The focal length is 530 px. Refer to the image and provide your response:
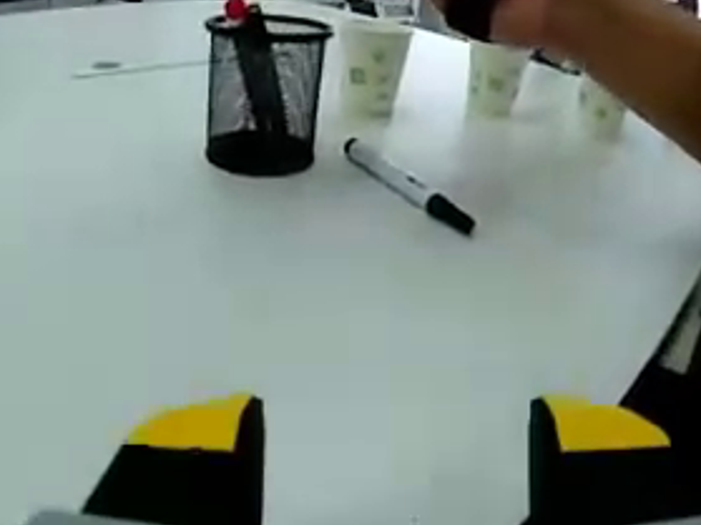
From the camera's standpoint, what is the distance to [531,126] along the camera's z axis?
53.3 centimetres

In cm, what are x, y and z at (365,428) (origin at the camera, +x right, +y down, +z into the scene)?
(0.5, 6.2, 19.2)

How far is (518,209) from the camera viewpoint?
35.8 cm

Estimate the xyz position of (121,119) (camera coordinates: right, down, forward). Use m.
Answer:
(-0.202, -0.118, 0.422)

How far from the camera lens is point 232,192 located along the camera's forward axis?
335mm

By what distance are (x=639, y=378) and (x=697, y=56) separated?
20.0 centimetres

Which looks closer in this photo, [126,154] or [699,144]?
[699,144]

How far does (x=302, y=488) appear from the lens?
0.17 meters

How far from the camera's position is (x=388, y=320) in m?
0.25

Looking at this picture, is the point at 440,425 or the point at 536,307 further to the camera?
the point at 536,307

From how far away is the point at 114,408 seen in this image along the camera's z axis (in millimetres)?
181

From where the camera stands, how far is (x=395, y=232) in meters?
0.31

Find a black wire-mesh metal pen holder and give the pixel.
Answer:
(270, 94)

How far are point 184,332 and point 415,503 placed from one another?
119 millimetres

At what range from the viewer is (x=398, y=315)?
0.25 m

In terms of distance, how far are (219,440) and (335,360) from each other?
12.2 centimetres

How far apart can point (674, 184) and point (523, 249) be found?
24.7 cm

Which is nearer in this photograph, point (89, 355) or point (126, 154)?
point (89, 355)
